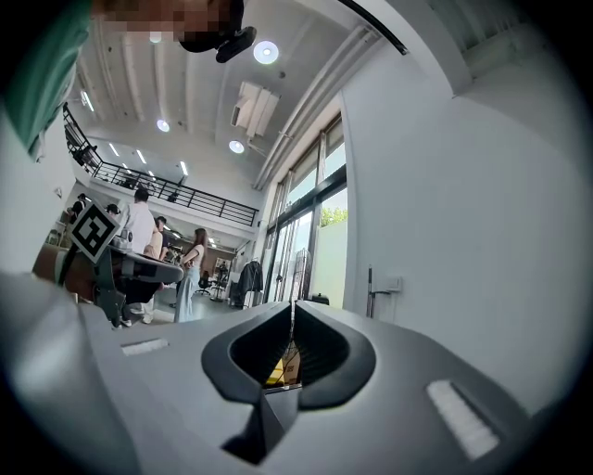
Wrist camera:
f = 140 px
**At what distance from the camera does pixel x=307, y=162 appear (metres)? A rough figure will do. Tell me briefly.**
3.2 meters.

**Pixel x=358, y=297 nearer to the lens than pixel x=240, y=198? (yes/no)**
Yes

**At what distance from the camera does pixel x=256, y=232 appear (metres)? A rough figure will do. Tell me briefly.**
About 4.1 meters from the camera.

**Work out how far pixel x=333, y=123 is from the camera's viewpoint. I need it in metres. A rough figure will do. Tell me briefly.**
Pixel x=333, y=123 sits about 2.5 meters away.

**Estimate how far pixel x=358, y=297 lies from pixel x=309, y=173 in the physical scene. I need it in metres. A rough figure will do. Tell me briefly.**
Best guess: 2.7 meters.

**Tell me the distance from the viewpoint to pixel x=332, y=134. I need it in metres. A rough figure will do. Tell me briefly.**
About 2.5 meters.

